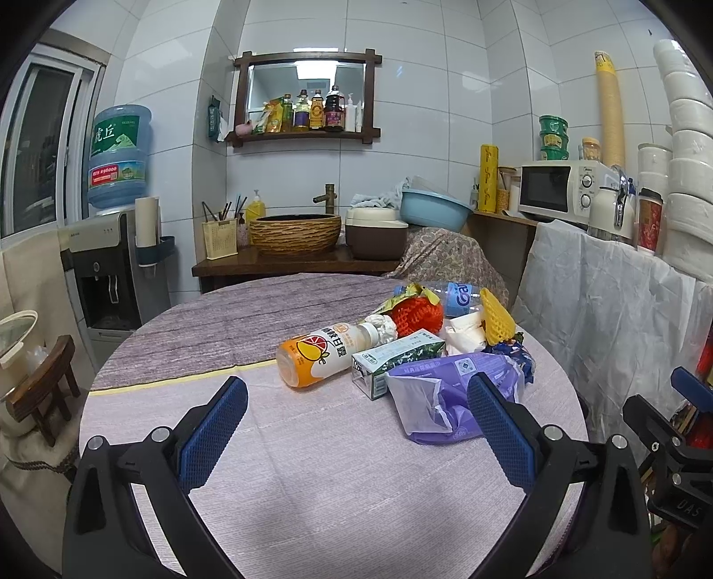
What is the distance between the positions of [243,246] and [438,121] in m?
1.21

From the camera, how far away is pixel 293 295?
613mm

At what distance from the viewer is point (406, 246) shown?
39.68 inches

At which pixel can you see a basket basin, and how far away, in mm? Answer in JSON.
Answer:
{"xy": [293, 234], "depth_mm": 941}

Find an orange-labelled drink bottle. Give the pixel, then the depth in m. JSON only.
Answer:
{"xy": [321, 353], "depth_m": 0.313}

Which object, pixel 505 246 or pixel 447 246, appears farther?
pixel 505 246

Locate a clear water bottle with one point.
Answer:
(459,293)

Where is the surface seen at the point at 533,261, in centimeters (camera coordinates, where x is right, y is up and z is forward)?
(63.4, 13.4, 83.7)

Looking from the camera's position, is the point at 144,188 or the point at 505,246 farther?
the point at 505,246

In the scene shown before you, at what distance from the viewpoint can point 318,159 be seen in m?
1.23

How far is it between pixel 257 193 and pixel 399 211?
68.7 cm

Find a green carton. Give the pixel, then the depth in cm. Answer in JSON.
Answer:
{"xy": [396, 358], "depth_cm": 31.5}

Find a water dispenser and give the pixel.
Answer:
[111,249]

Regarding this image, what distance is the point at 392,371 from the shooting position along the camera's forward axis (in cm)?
29.1

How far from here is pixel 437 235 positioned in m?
0.99

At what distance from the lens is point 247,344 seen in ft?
1.34

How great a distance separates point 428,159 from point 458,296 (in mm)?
1100

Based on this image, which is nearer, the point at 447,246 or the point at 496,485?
the point at 496,485

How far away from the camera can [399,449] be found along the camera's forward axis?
24.1 cm

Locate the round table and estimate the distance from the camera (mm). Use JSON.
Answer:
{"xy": [311, 467], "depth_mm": 216}

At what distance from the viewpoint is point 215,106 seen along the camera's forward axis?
2.747 ft

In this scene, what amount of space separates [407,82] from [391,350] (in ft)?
4.83

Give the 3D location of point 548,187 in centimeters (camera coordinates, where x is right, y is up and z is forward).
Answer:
(76.5, 44.7, 83.8)
